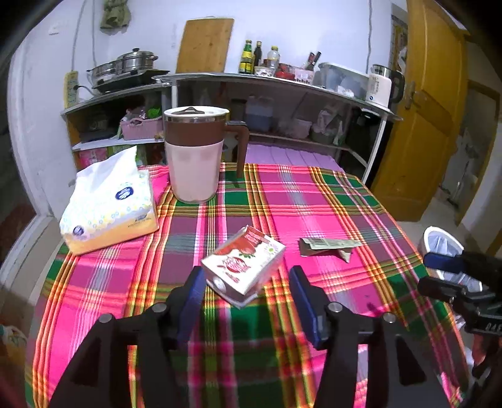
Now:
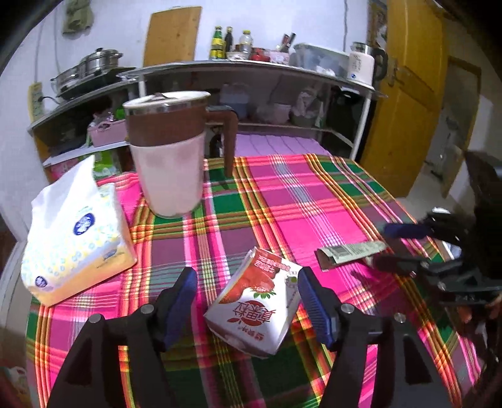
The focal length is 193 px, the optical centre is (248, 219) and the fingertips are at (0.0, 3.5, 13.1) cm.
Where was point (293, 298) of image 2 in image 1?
[267, 262]
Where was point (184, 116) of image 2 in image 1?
[208, 127]
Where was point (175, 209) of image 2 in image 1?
[194, 196]
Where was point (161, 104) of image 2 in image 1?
[192, 116]
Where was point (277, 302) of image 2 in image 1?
[254, 261]
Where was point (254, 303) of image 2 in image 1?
[238, 259]
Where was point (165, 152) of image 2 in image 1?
[192, 152]
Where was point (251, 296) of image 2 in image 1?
[237, 254]
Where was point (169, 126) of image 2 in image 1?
[197, 133]
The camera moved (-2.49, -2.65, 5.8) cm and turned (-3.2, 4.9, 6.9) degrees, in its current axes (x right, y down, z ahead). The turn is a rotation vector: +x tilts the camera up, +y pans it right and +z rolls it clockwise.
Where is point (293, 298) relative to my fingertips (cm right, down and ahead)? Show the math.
Same point in image 1: (267, 262)
Lens distortion: too large to triangulate
Estimated depth: about 12.4 cm
Right of the camera: about 3.1 cm
Down from the camera: about 5.5 cm
Offset = (right, down, depth) - fingertips = (3.1, 5.5, 12.4) - (0.0, 3.5, 13.1) = (3.1, 2.0, -0.7) cm
Would the fingertips close on that exact spot? maybe
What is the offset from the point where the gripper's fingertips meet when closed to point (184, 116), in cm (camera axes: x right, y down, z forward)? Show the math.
Same point in image 1: (208, 127)
Lens distortion: too large to triangulate
Estimated depth: about 14.9 cm
Right of the camera: about -5.8 cm
Down from the camera: about -9.3 cm
Offset = (right, down, depth) - fingertips = (-5.8, -9.3, 14.9) - (0.0, 3.5, 13.1) = (-5.8, -12.8, 1.8) cm
Would the fingertips close on that exact spot? no
